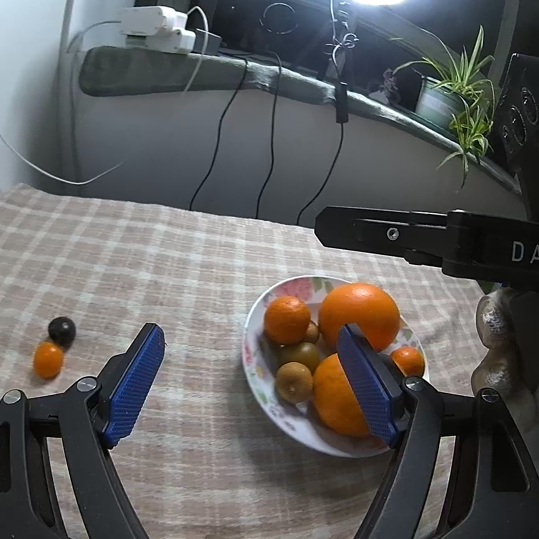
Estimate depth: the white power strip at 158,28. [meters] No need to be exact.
0.30 m
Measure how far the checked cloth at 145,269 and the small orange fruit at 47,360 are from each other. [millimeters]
140 mm
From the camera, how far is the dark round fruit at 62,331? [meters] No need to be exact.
0.18 m
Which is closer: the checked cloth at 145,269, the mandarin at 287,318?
The mandarin
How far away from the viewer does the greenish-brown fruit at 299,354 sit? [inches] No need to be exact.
8 in
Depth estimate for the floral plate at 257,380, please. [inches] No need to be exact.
7 in
